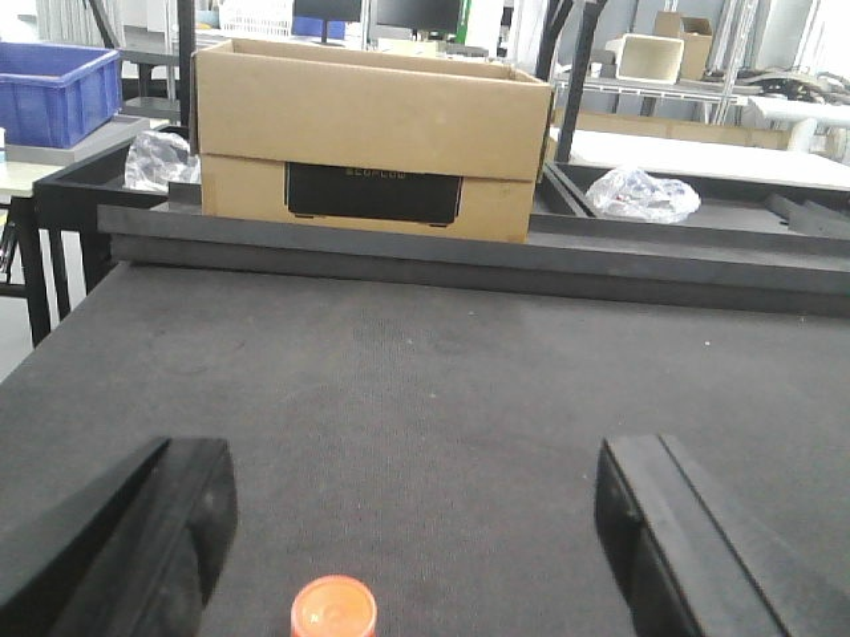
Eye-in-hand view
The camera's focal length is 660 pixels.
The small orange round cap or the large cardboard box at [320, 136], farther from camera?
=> The large cardboard box.
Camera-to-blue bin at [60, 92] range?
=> 53.6 inches.
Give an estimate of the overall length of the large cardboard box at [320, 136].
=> 17.8 inches.
